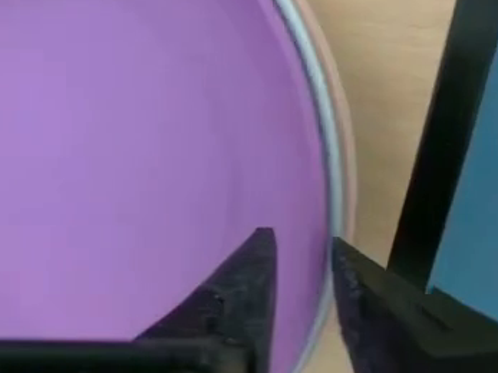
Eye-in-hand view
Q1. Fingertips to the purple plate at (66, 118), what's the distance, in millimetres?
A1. 111mm

